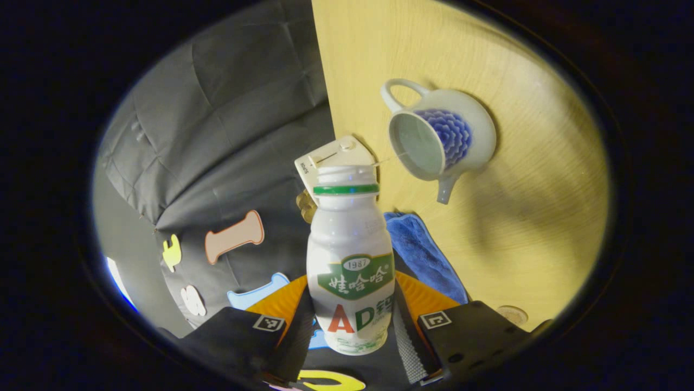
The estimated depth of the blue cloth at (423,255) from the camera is 14.2 inches.
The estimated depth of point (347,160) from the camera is 15.8 inches.
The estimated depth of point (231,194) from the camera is 25.4 inches.
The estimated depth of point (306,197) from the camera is 18.3 inches.
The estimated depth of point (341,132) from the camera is 20.7 inches.
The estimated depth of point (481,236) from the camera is 8.1 inches.
